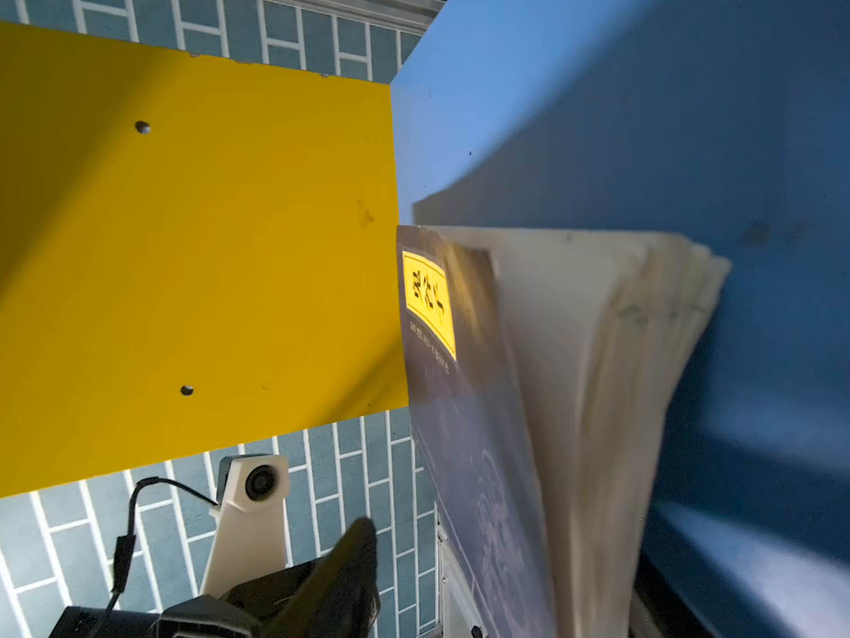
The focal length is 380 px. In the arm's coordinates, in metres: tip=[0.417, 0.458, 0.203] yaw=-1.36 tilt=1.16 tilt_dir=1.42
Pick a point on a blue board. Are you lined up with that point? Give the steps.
Blue board: pixel (767, 111)
Spot straight below the gripper: (588, 495)
Gap right in the picture: about 0.041 m
Gap up in the picture: about 0.085 m
Picture right, in the arm's axes = (cos(yaw), sin(yaw)) = (cos(-1.36), sin(-1.36)) = (0.209, -0.978)
Picture up, in the arm's axes = (-sin(yaw), cos(yaw)) = (0.978, 0.209)
Move = gap right * picture right + gap up * picture up = 0.041 * (0.209, -0.978) + 0.085 * (0.978, 0.209) = (0.092, -0.022) m
New position = tip + move = (0.417, 0.458) + (0.092, -0.022) = (0.509, 0.436) m
Length of the move = sqrt(0.092^2 + (-0.022)^2) = 0.095 m
Lined up (within 0.02 m)? 0.095 >= 0.02, so no
